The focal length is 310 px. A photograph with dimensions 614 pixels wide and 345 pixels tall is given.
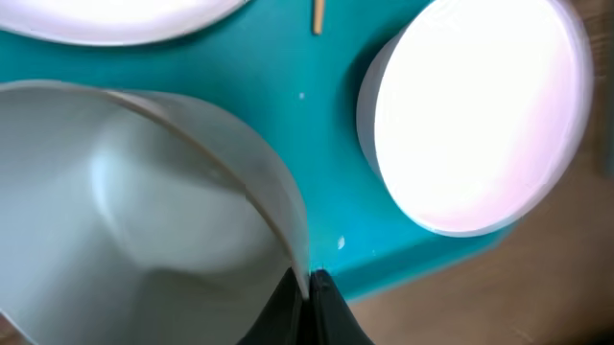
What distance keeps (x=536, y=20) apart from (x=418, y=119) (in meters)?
0.07

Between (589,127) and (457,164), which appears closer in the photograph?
(457,164)

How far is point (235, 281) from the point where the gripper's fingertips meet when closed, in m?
0.07

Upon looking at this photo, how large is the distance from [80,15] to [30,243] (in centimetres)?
9.5

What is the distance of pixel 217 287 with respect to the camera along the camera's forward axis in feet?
0.49

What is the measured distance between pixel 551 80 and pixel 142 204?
216mm

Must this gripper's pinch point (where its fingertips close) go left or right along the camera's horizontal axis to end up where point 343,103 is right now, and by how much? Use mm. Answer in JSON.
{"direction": "right", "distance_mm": 22}

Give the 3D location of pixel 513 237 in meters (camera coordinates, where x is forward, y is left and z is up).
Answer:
(0.246, -0.164, -0.051)

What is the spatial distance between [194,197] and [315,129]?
2.98 inches

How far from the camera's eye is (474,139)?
18.4 cm

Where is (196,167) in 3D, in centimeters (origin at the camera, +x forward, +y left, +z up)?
(14.4, 5.2, 0.3)

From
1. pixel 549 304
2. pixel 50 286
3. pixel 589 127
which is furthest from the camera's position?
pixel 549 304

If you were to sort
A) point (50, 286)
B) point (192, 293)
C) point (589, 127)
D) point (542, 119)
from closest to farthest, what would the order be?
point (50, 286) → point (192, 293) → point (542, 119) → point (589, 127)

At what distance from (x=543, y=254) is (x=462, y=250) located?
3.93 inches

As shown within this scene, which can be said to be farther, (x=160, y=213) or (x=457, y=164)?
(x=457, y=164)

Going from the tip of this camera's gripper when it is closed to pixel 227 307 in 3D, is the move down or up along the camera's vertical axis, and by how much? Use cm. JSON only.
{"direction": "down", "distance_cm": 2.9}

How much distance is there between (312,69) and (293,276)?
12.1 cm

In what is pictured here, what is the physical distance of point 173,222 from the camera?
0.15 m

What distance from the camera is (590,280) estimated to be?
0.933ft

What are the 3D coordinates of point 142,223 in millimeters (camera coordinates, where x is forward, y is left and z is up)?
(145, 78, -24)

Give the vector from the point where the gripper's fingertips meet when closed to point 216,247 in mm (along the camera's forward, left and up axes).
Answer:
(56, 43, -2)

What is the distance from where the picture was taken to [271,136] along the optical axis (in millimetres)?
174

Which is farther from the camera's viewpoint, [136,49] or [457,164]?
[457,164]

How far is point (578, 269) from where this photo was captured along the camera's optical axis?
27.7 cm

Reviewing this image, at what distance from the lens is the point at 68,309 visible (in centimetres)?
11.8

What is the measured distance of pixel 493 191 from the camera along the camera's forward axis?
18.5cm

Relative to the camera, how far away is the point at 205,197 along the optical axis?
0.493ft
